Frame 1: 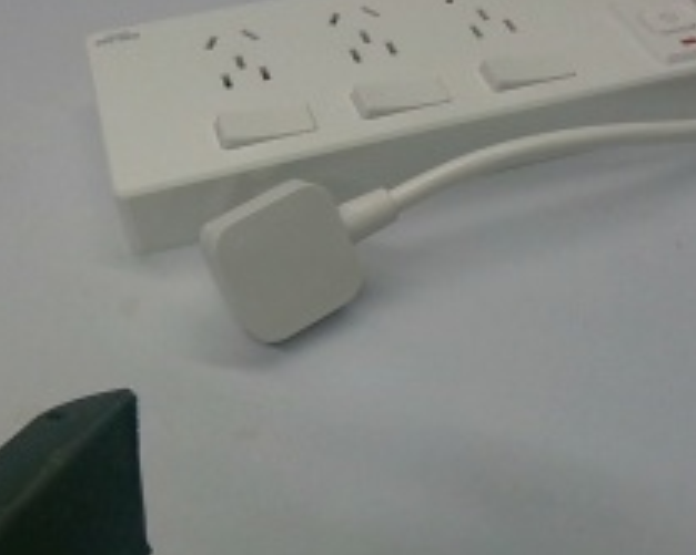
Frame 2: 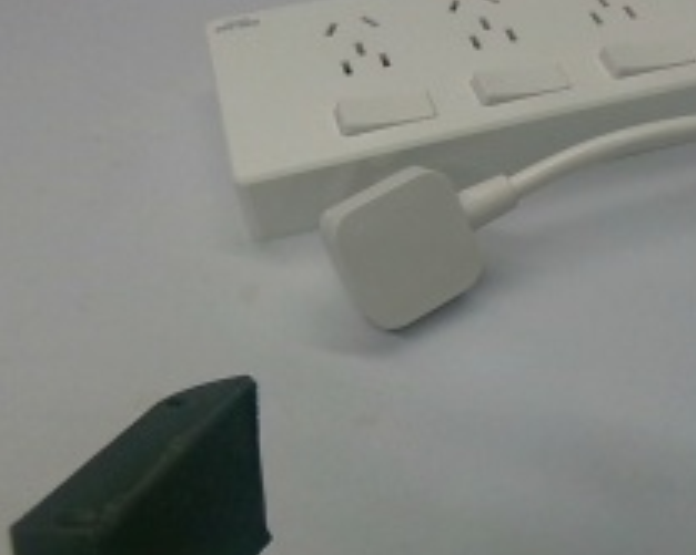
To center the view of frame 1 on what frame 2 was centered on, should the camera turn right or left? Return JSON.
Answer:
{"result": "left"}
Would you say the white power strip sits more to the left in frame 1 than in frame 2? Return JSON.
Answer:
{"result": "yes"}
